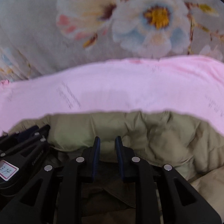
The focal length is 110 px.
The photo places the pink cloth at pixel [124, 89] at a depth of 0.193m.
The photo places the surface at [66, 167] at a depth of 0.063m.
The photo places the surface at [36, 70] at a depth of 0.327m.
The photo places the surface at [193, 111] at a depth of 0.146m.
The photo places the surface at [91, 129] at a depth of 0.125m.
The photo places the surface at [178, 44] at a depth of 0.205m.
